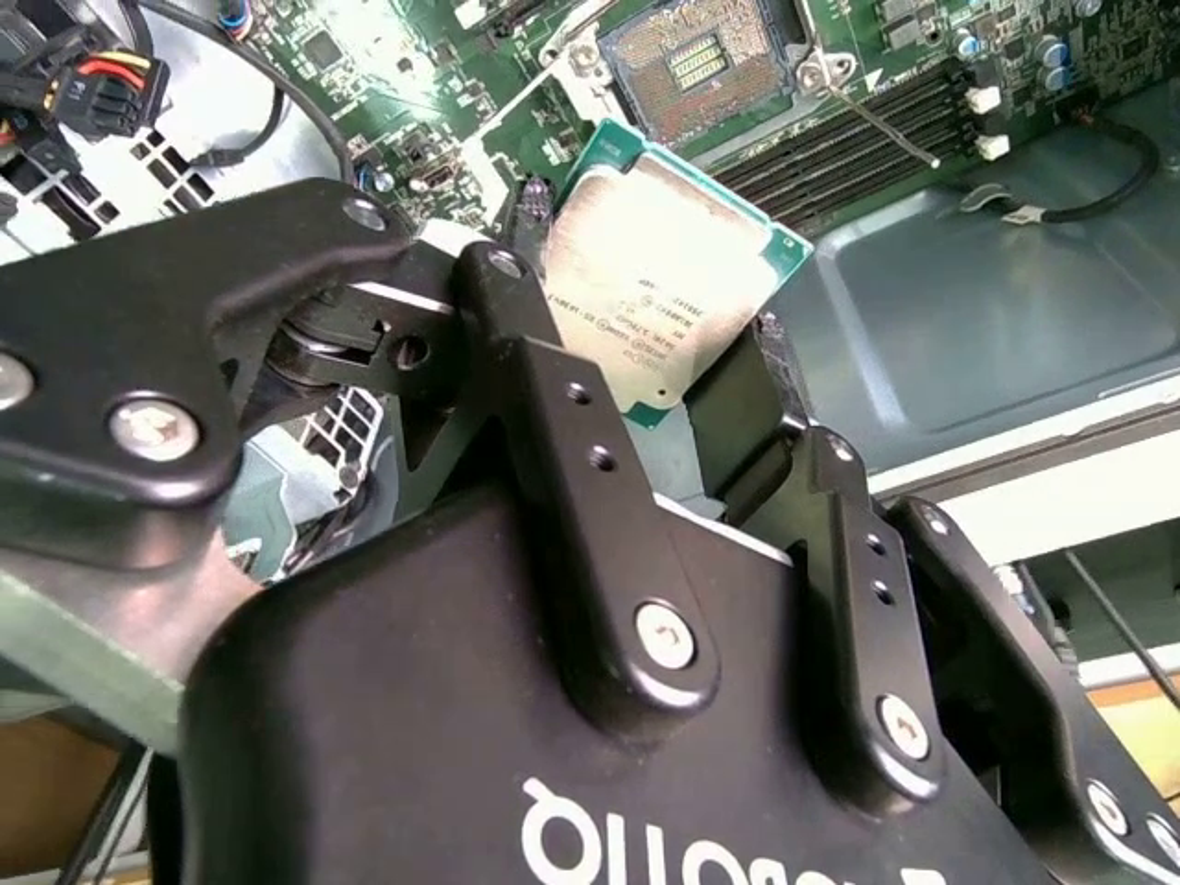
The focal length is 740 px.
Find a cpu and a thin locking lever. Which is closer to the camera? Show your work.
Cpu: pixel (664, 277), depth ≈ 14.3 cm
Thin locking lever: pixel (893, 135), depth ≈ 28.3 cm
Depths: 14.3 < 28.3
Closer to the camera: cpu
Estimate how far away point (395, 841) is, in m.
0.050
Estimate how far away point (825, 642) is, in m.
0.085
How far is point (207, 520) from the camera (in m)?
0.064
